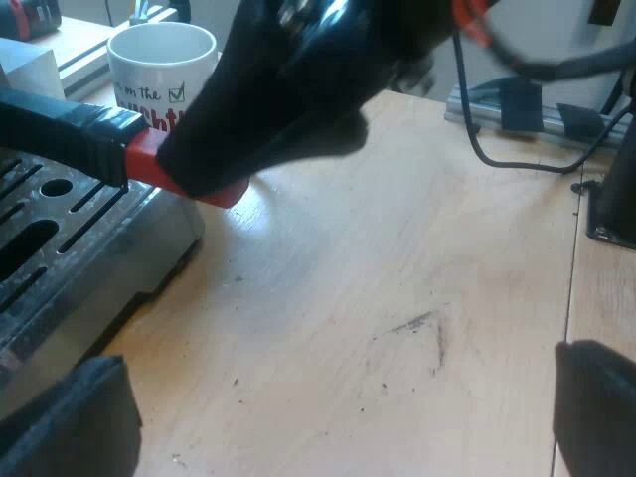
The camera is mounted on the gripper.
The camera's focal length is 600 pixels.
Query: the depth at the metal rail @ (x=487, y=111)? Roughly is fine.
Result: 58 centimetres
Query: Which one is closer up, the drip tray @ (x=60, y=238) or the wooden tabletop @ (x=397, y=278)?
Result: the drip tray
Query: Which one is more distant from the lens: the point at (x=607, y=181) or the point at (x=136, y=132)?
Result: the point at (x=607, y=181)
